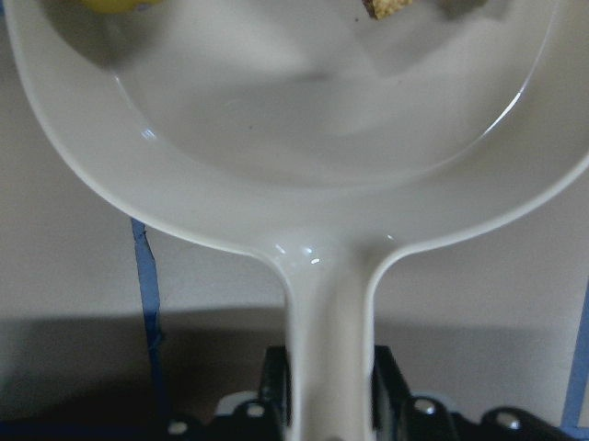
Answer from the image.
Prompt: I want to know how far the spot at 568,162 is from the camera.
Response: roughly 14.4 centimetres

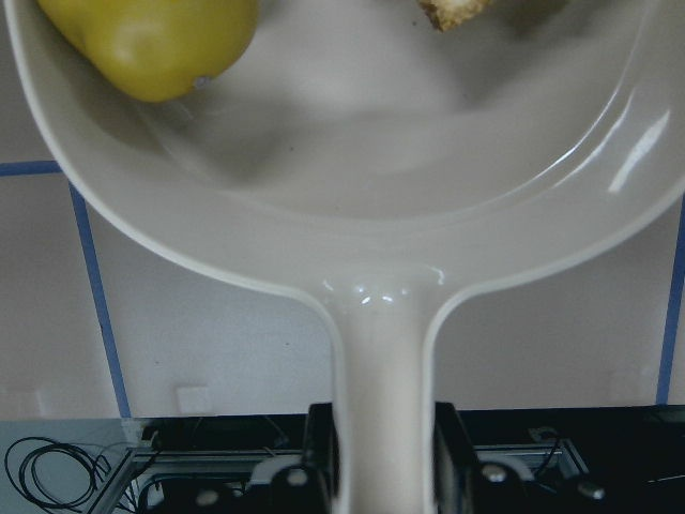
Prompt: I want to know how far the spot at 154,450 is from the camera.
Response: roughly 137.5 centimetres

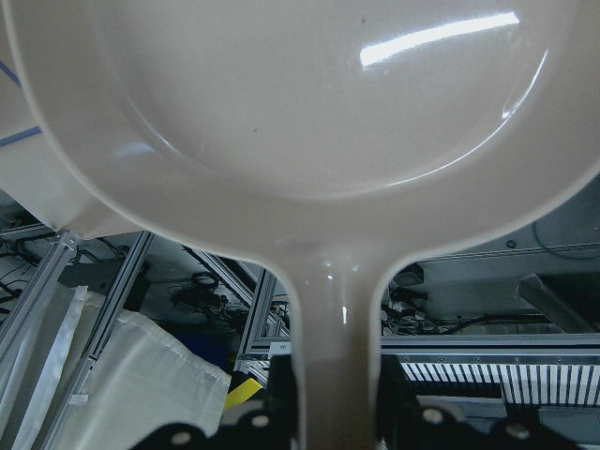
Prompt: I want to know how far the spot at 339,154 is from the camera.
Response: roughly 19.9 centimetres

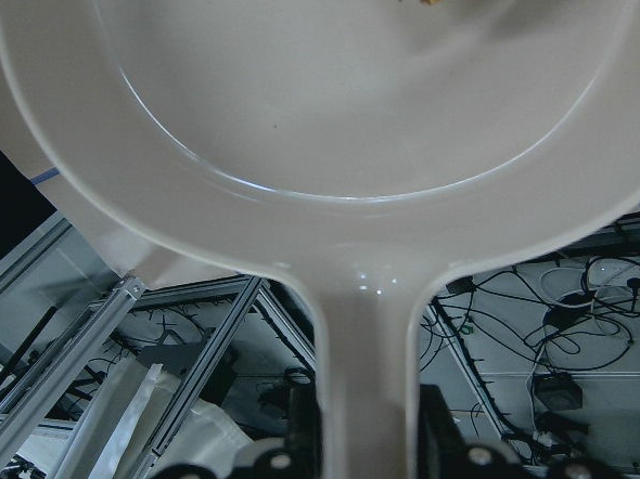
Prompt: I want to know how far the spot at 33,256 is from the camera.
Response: roughly 128.1 centimetres

